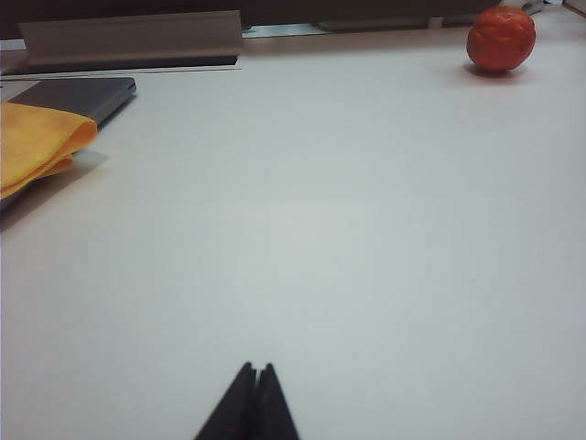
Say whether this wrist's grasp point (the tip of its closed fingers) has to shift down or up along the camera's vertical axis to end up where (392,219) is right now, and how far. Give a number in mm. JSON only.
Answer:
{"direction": "up", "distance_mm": 37}

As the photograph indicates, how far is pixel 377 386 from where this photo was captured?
21.5 cm

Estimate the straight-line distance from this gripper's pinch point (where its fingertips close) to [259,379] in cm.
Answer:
13.3

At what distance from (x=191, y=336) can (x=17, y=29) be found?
748 millimetres

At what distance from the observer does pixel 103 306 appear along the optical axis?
267 mm

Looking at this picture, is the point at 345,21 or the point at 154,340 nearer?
the point at 154,340

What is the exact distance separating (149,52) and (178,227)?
0.487 m

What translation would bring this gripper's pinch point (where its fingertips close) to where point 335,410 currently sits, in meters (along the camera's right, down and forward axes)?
(0.027, 0.057, 0.111)

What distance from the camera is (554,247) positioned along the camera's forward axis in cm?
28.4

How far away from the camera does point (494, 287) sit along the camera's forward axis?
0.855ft

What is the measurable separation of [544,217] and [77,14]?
0.754m

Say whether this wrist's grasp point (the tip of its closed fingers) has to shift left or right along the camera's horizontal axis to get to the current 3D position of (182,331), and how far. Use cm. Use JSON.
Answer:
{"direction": "left", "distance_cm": 6.0}

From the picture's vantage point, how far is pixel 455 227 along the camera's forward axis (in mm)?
306

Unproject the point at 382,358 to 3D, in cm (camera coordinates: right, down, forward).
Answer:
(4.6, 7.6, 22.7)

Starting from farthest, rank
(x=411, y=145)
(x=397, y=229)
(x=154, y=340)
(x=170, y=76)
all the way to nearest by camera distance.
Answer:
(x=170, y=76) → (x=411, y=145) → (x=397, y=229) → (x=154, y=340)

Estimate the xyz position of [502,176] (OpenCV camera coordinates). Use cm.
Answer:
(17.2, -3.6, 35.3)

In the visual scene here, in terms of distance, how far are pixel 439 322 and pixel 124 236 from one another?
0.766 feet

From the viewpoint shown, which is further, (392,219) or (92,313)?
(392,219)

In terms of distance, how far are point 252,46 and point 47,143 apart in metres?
0.411

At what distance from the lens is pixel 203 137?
17.36 inches

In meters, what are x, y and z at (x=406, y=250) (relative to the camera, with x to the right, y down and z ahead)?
(0.075, 0.022, 0.290)

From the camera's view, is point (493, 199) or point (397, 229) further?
point (493, 199)

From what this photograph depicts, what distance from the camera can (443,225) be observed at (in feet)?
1.014

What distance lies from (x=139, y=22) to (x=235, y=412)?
72.7 centimetres

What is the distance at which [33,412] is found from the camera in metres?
0.214

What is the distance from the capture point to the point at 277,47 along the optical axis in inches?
26.45

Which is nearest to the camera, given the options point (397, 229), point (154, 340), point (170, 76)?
point (154, 340)
